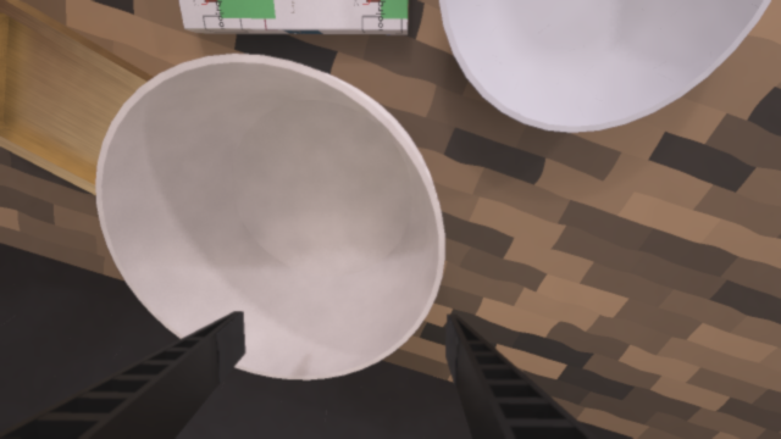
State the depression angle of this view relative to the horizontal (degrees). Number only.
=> 68
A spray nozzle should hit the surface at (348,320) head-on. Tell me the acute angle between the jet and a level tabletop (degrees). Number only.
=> 7
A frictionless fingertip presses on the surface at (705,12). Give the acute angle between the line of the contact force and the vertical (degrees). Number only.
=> 47
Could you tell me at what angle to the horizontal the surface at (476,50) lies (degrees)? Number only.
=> 48
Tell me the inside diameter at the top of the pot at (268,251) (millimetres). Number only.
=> 152
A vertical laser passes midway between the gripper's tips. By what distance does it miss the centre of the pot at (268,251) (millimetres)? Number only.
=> 45
